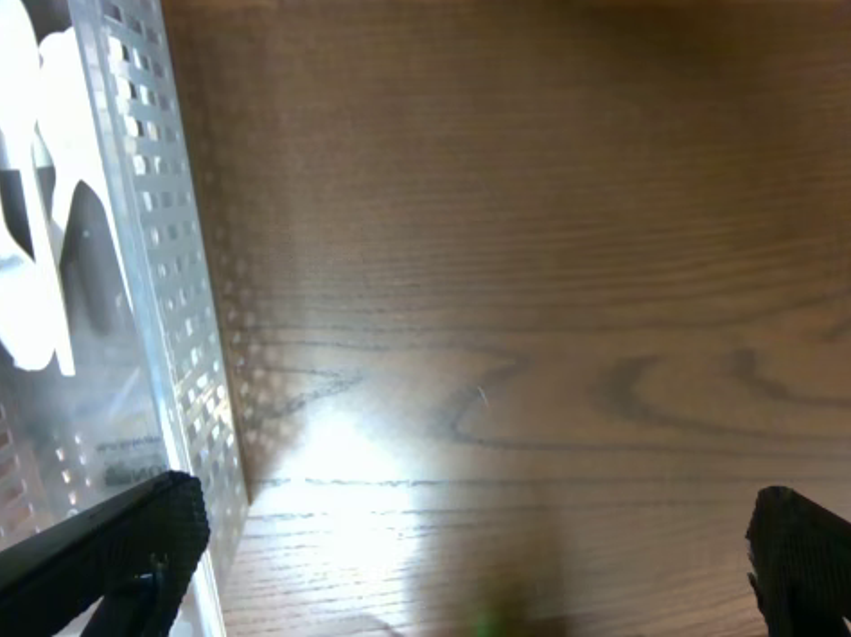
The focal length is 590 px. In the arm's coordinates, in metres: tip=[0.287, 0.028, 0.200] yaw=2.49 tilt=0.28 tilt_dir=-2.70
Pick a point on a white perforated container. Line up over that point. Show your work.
White perforated container: at (29, 442)
Spot straight below the gripper: (420, 305)
Offset right in the image ≈ -0.198 m
Offset up in the image ≈ -0.067 m
Image right, in the arm's axes = (cos(yaw), sin(yaw)) = (cos(2.49), sin(2.49)) = (-0.795, 0.606)
Image up, in the arm's axes = (-sin(yaw), cos(yaw)) = (-0.606, -0.795)
Move = offset right × image right + offset up × image up = -0.198 × (-0.795, 0.606) + (-0.067) × (-0.606, -0.795) = (0.198, -0.067) m
New position = tip + move = (0.287, 0.028) + (0.198, -0.067) = (0.485, -0.039) m
Length of the move = √(0.198² + (-0.067)²) = 0.209 m
Lined up to begin with (within 0.02 m)? 0.209 ≥ 0.02, so no
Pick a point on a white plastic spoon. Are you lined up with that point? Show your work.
White plastic spoon: at (8, 286)
Spot straight below the gripper: (420, 305)
Offset right in the image ≈ -0.189 m
Offset up in the image ≈ 0.015 m
Image right, in the arm's axes = (cos(yaw), sin(yaw)) = (cos(2.49), sin(2.49)) = (-0.795, 0.606)
Image up, in the arm's axes = (-sin(yaw), cos(yaw)) = (-0.606, -0.795)
Move = offset right × image right + offset up × image up = -0.189 × (-0.795, 0.606) + 0.015 × (-0.606, -0.795) = (0.141, -0.126) m
New position = tip + move = (0.287, 0.028) + (0.141, -0.126) = (0.428, -0.098) m
Length of the move = √(0.141² + (-0.126)²) = 0.189 m
Lined up (within 0.02 m)? 0.189 ≥ 0.02, so no
